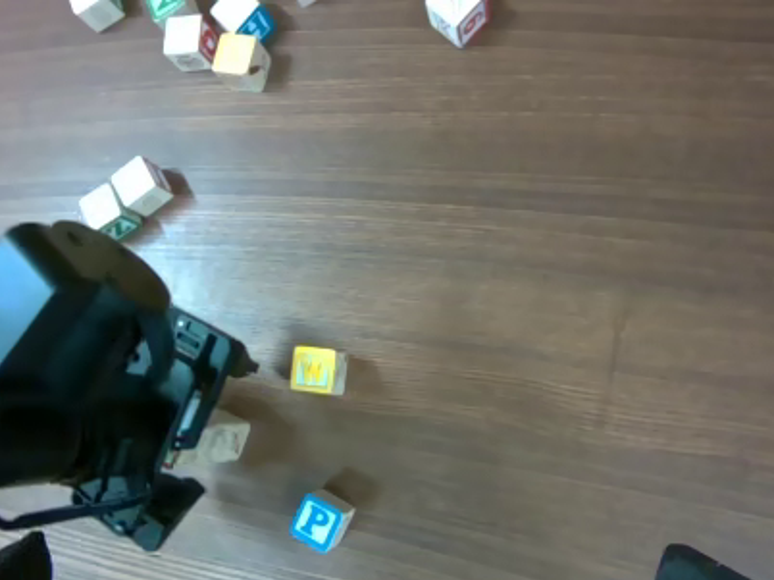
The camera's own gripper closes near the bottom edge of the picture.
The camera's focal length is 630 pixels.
**Question:** Work out how far left or right the yellow cube at (316, 374) is from the claw. Reply in plain English.
**Answer:** 2.6 centimeters to the left, approximately.

**Question:** Would the hand remain short of the yellow cube at (316, 374) following a 70 centimeters forward move along its axis?
**Answer:** no

